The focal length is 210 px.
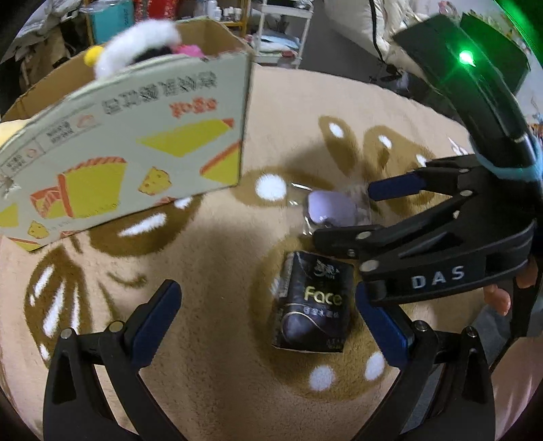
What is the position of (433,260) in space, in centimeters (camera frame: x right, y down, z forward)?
(6.1, 1.4, 5.8)

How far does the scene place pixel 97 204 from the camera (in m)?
0.113

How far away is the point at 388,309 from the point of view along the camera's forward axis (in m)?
0.075

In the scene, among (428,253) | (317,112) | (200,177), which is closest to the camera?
(428,253)

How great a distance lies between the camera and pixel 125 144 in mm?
89

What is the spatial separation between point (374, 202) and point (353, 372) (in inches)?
6.25

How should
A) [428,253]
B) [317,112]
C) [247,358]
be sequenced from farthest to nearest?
1. [317,112]
2. [247,358]
3. [428,253]

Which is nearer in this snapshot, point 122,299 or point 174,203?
point 122,299

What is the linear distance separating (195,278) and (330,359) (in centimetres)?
11.4

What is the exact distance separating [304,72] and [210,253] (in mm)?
381

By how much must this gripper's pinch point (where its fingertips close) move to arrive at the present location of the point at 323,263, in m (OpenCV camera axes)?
(0.036, -0.007, 0.002)

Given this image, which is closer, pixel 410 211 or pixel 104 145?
pixel 104 145

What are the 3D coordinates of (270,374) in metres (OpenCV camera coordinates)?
(0.001, 0.104, 0.114)

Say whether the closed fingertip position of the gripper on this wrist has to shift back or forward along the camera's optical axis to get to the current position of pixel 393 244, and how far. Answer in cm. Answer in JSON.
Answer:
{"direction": "back", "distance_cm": 4.9}

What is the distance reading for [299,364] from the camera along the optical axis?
4.72 inches

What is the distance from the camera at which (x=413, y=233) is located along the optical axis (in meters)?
0.078

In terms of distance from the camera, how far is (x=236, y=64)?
7.8 cm

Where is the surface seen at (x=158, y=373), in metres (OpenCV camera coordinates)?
(-0.075, 0.104, 0.100)

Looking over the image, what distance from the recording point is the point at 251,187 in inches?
6.91

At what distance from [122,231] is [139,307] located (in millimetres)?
95

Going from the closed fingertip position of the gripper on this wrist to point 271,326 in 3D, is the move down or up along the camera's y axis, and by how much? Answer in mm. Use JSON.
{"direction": "down", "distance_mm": 37}

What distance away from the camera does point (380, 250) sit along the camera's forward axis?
8.5cm

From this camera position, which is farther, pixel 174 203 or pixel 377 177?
pixel 377 177

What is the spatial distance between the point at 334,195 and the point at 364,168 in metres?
0.074

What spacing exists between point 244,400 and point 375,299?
11.2 centimetres

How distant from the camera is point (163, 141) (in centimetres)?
10.1

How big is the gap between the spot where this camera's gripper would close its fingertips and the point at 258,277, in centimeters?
1.5
